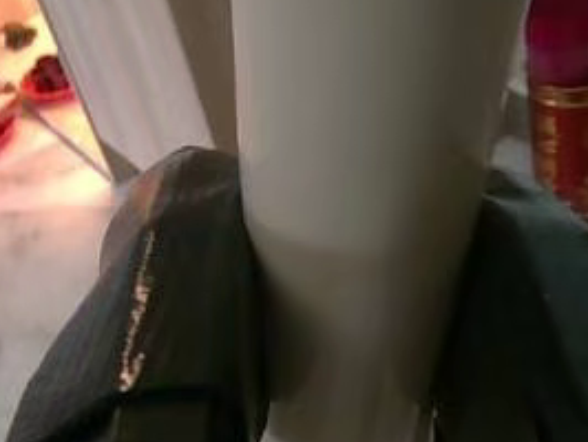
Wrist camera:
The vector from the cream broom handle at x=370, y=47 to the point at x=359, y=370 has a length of 3.6 cm.
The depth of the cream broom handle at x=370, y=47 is 6.2 cm.
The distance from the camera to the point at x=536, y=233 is 7.8 cm.
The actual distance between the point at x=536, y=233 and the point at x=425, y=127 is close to 1.8 cm.
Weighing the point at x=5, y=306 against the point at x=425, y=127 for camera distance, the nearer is the point at x=425, y=127.
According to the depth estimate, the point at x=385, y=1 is 6.0 cm from the camera.
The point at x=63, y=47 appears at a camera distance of 120.2 cm.
